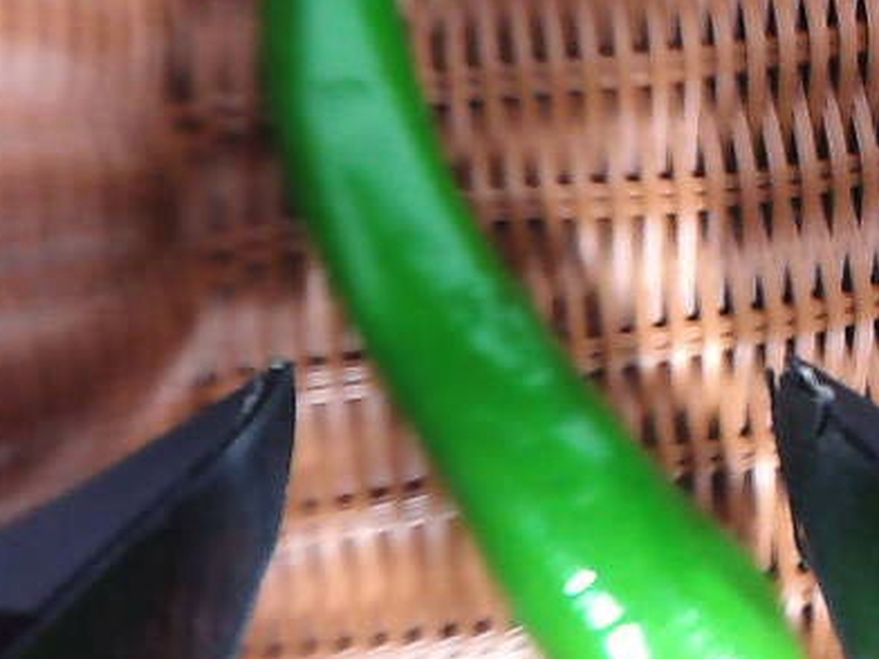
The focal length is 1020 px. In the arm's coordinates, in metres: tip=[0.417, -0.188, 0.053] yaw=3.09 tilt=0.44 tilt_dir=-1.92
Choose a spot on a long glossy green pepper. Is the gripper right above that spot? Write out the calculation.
Long glossy green pepper: pixel (454, 321)
Going straight down, the gripper lands at: (538, 395)
Offset right in the picture ≈ -0.011 m
Offset up in the picture ≈ 0.009 m
Picture right, in the arm's axes = (cos(yaw), sin(yaw)) = (cos(3.09), sin(3.09)) = (-0.999, 0.052)
Picture up, in the arm's axes = (-sin(yaw), cos(yaw)) = (-0.052, -0.999)
Move = offset right × picture right + offset up × picture up = -0.011 × (-0.999, 0.052) + 0.009 × (-0.052, -0.999) = (0.011, -0.010) m
New position = tip + move = (0.417, -0.188) + (0.011, -0.010) = (0.428, -0.198) m
Length of the move = √(0.011² + (-0.010)²) = 0.015 m
Lined up (within 0.02 m)? 0.015 < 0.02, so yes
